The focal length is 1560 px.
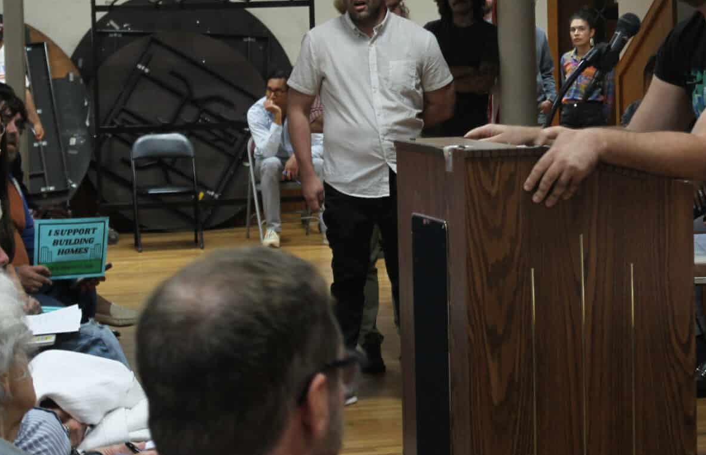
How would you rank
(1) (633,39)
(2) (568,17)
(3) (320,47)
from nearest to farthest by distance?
(3) (320,47)
(1) (633,39)
(2) (568,17)

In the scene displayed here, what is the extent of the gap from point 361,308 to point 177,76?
677 cm

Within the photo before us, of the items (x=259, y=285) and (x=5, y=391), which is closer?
(x=259, y=285)

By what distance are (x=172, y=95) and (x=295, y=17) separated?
1596 millimetres

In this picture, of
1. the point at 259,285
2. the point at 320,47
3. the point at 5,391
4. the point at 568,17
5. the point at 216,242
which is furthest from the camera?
the point at 568,17

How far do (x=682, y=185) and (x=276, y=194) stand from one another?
8.00 m

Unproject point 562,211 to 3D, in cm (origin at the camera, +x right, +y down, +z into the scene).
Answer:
(36, -3, 265)

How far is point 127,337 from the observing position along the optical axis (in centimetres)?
685

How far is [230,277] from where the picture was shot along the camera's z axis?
147 cm

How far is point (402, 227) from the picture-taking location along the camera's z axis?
120 inches

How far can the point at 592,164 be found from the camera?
2.57 metres

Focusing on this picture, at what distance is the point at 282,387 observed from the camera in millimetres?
1456

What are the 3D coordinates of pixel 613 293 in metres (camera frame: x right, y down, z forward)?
(0.45, 0.11, 2.68)

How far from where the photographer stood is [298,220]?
39.7 ft

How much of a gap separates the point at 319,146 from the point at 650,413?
7.95 metres

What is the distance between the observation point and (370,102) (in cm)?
578

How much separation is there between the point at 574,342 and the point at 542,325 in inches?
2.6

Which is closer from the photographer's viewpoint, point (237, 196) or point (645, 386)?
point (645, 386)

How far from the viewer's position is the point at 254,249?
1.50 meters

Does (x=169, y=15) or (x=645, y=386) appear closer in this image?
(x=645, y=386)

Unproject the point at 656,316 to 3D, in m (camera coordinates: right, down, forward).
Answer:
(0.53, 0.15, 2.70)

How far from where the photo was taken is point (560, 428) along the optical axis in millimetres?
2667

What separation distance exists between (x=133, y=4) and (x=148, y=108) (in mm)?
896
